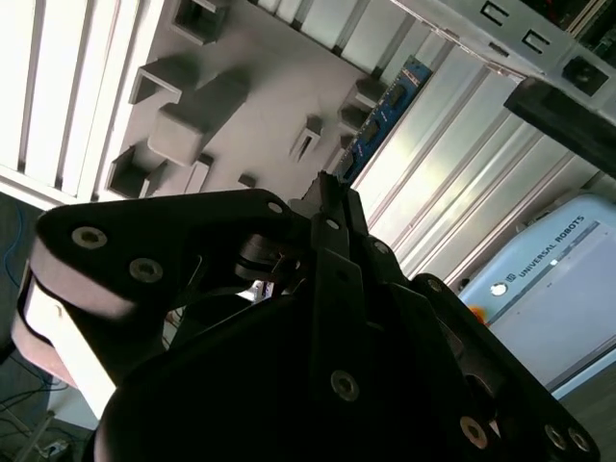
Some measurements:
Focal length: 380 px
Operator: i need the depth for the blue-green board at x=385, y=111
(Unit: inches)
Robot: 6.2 inches
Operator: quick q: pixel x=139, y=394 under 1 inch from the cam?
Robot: no
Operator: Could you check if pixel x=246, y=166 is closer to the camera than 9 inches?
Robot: no
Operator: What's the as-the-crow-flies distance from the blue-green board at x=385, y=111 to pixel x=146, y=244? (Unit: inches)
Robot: 4.4 inches
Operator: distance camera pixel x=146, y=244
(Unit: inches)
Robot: 3.2 inches
